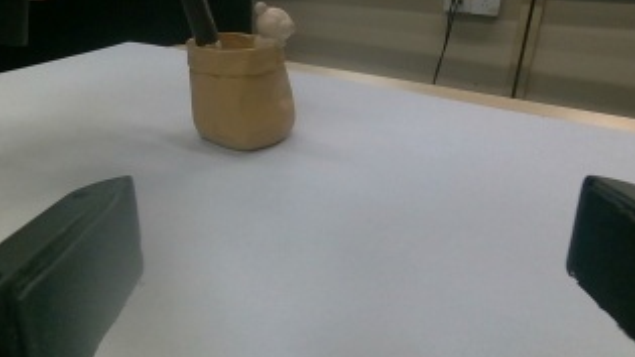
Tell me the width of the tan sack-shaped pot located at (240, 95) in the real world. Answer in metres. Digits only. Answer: 0.08
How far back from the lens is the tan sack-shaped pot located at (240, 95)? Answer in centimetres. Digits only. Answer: 32
